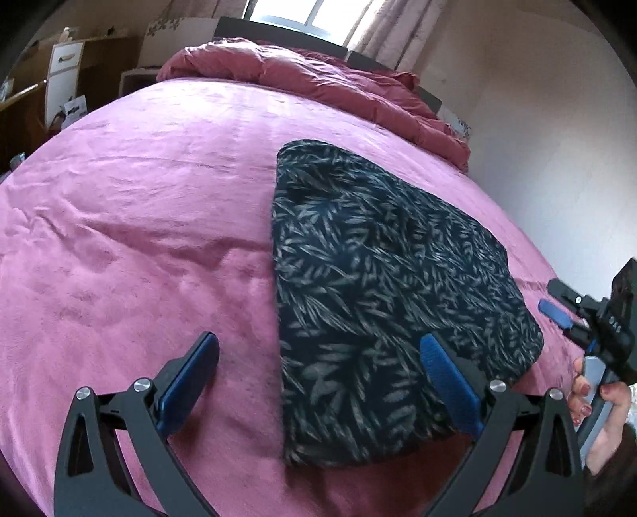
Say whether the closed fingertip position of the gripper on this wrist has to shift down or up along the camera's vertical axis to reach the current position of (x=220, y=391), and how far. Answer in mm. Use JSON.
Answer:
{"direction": "down", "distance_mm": 27}

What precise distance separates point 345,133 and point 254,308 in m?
0.528

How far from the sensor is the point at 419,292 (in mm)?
152

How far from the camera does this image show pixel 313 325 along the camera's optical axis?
0.117 m

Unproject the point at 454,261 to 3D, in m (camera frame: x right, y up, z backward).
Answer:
(0.119, 0.007, -0.190)

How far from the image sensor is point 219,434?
90mm

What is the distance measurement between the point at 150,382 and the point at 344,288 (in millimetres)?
104

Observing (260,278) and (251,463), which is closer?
(251,463)

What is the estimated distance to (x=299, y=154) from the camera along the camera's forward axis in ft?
0.650

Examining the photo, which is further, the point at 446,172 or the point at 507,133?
the point at 507,133

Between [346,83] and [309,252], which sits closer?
[309,252]

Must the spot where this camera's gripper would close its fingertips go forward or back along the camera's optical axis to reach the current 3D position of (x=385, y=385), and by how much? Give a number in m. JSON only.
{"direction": "back", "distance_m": 0.027}

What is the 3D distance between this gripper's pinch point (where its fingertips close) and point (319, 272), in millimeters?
34

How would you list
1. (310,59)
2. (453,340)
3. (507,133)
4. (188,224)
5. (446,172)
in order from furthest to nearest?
(507,133)
(310,59)
(446,172)
(188,224)
(453,340)

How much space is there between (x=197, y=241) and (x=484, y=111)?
9.030 feet

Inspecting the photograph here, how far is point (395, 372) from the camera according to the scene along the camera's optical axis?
108 millimetres

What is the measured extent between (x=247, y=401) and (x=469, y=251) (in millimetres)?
222

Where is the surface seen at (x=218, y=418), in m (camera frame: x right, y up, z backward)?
(-0.048, -0.073, -0.096)

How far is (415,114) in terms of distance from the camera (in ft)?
3.998

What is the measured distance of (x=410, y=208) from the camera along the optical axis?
206 mm

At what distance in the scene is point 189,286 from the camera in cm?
13.5

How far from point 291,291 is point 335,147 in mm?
150

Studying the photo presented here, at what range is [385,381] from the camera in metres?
0.105

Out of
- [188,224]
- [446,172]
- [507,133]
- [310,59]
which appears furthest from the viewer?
[507,133]

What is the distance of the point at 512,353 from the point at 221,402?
0.203m

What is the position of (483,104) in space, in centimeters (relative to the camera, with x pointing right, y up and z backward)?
(166.1, 165.5, -162.2)

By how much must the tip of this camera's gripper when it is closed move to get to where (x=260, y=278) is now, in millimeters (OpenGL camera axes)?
(-38, 29, -30)
